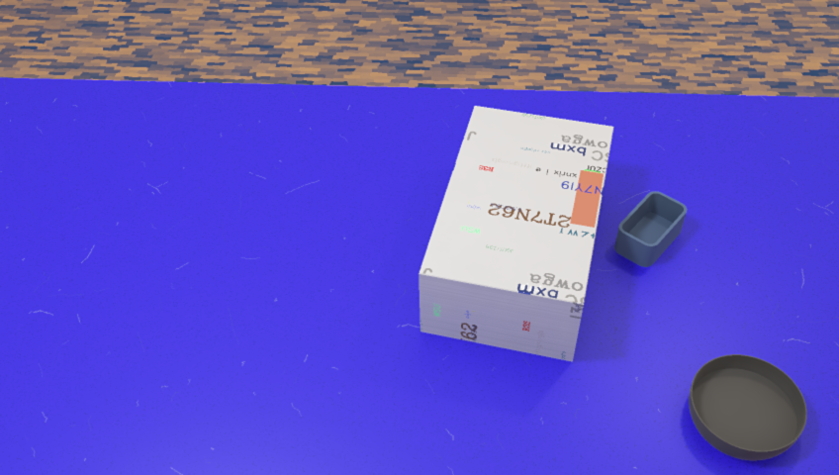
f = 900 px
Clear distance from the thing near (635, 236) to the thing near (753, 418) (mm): 138 millimetres
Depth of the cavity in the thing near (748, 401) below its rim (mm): 19 millimetres
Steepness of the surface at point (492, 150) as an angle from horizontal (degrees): 0°
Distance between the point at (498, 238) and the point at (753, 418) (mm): 286 millimetres
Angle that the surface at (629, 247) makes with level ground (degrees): 90°
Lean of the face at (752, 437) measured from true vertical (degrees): 90°
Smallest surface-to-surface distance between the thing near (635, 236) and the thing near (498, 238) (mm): 24 millimetres
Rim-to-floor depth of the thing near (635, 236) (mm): 30 millimetres
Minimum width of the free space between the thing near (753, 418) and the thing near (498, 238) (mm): 111 millimetres
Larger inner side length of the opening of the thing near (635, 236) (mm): 71 millimetres
